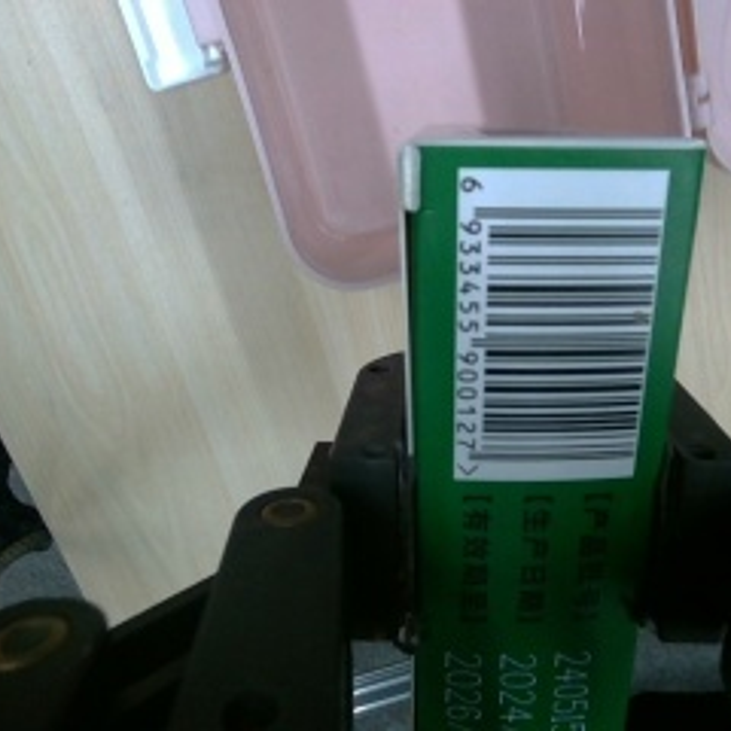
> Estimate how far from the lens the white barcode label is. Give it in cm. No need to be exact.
about 7 centimeters
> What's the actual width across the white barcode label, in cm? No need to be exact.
about 2 centimeters
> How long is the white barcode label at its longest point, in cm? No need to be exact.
about 3 centimeters
